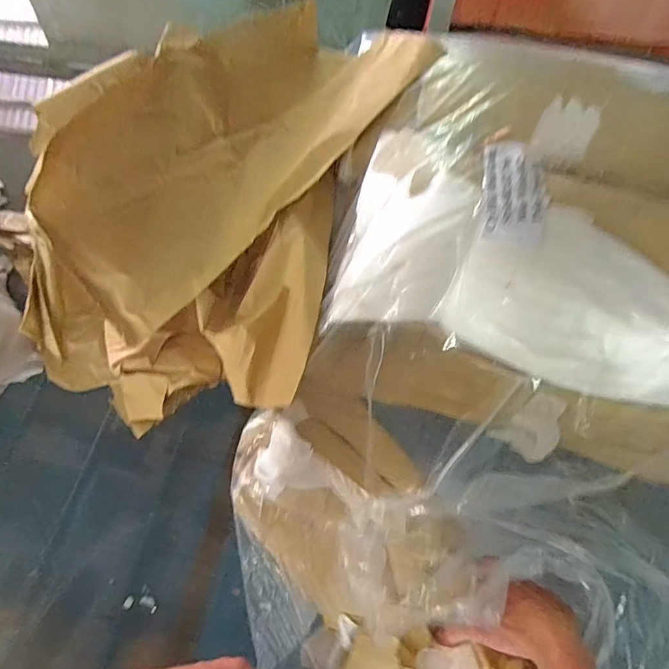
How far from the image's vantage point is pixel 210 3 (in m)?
1.19

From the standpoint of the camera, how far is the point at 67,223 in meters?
0.60

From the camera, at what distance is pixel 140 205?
0.64 meters

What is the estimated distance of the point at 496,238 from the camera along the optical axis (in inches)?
19.04

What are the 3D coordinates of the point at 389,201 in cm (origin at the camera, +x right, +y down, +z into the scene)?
(5.9, -14.7, 54.5)

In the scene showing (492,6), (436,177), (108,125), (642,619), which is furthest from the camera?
(492,6)

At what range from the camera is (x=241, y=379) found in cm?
58.0

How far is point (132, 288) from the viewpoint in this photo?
58.4 centimetres

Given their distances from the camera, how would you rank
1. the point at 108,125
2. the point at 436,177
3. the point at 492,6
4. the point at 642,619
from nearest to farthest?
the point at 642,619 < the point at 436,177 < the point at 108,125 < the point at 492,6

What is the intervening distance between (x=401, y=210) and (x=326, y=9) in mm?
922

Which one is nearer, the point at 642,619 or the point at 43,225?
the point at 642,619

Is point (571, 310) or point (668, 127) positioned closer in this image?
point (571, 310)

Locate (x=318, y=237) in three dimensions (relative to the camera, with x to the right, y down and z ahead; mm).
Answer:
(-22, -123, 617)

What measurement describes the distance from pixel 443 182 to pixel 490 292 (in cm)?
13.0

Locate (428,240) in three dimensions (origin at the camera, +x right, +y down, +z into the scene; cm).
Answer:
(9.4, -9.3, 49.4)

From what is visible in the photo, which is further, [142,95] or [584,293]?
[142,95]

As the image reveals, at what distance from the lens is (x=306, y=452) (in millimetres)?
541

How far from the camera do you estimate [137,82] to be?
0.63 m

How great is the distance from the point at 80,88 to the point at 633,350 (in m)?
0.69

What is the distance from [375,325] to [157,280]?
0.28m

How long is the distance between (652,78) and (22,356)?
910mm

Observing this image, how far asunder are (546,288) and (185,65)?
0.56 metres

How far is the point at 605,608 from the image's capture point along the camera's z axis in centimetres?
42.6
